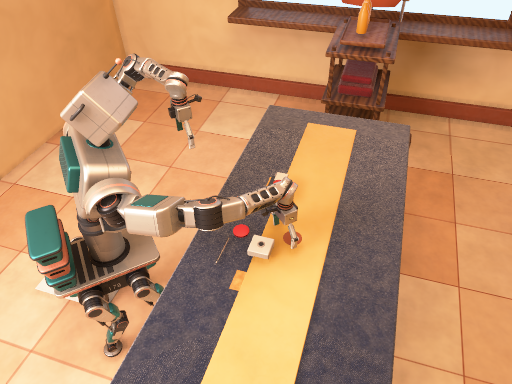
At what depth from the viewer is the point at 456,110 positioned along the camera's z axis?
3.702 m

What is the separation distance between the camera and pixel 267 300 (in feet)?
4.820

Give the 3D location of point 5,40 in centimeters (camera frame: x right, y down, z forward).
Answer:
(-190.0, -114.9, 304.8)

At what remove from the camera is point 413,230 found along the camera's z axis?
9.022ft

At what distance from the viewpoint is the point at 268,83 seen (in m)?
4.122

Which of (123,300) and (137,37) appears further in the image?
(137,37)

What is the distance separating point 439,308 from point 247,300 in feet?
4.581

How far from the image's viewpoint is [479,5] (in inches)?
121.75

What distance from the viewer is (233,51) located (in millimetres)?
4064

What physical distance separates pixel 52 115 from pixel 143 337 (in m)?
2.941

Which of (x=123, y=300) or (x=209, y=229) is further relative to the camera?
(x=123, y=300)

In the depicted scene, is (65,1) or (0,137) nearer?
(0,137)

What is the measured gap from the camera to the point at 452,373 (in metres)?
2.035

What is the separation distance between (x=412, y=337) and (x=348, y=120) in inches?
49.59

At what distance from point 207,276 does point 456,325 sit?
151.7 centimetres

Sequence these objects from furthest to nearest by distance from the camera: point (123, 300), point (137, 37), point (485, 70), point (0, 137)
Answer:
point (137, 37) → point (485, 70) → point (0, 137) → point (123, 300)

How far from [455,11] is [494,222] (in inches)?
66.14

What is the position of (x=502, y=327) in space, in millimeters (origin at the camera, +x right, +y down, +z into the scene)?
(1357, 746, 2213)

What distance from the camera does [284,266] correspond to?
1580 mm

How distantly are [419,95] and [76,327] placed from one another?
339.4 centimetres

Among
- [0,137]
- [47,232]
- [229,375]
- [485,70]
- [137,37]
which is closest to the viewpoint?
[229,375]

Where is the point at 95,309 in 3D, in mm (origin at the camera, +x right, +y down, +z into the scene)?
(-718, 525, 1797)

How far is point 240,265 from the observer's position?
159.7 centimetres
